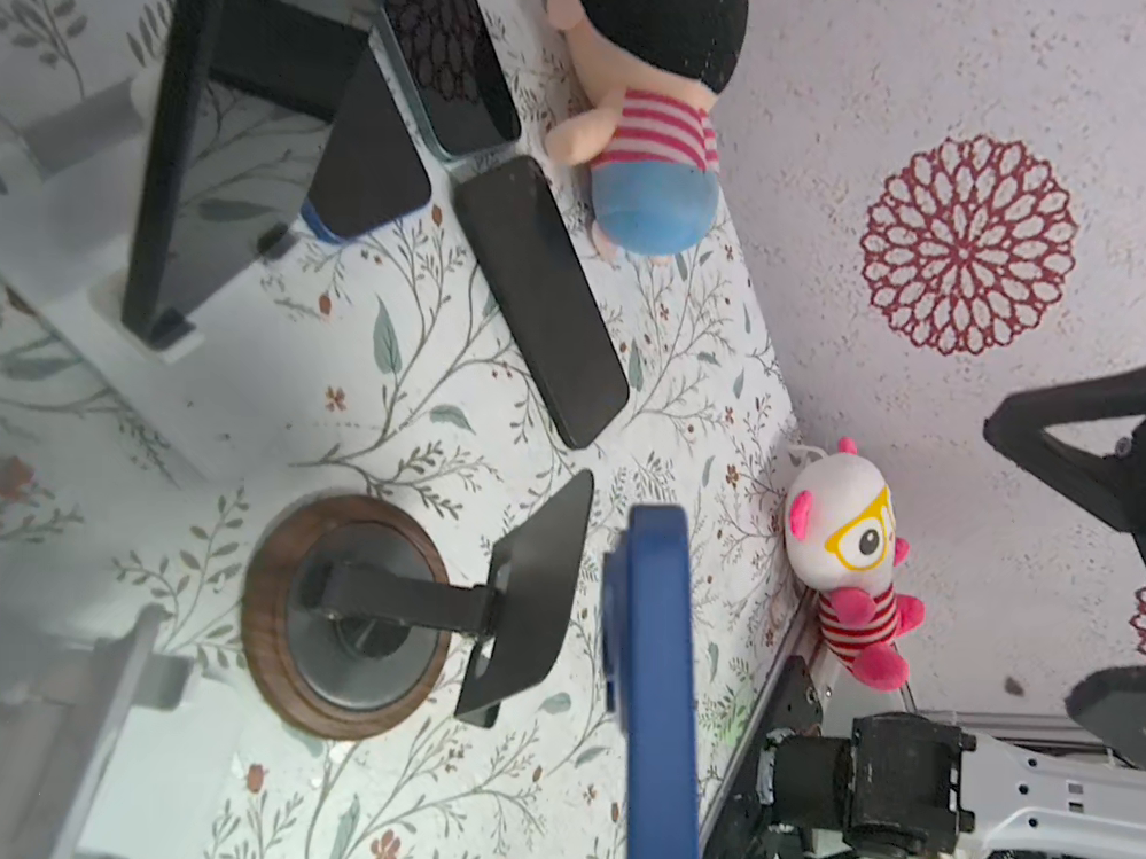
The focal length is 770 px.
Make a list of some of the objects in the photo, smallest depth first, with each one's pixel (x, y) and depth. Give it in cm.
black smartphone: [369, 174]; 34.3 cm
black smartphone: [508, 213]; 41.2 cm
pink and white plush toy: [842, 543]; 62.8 cm

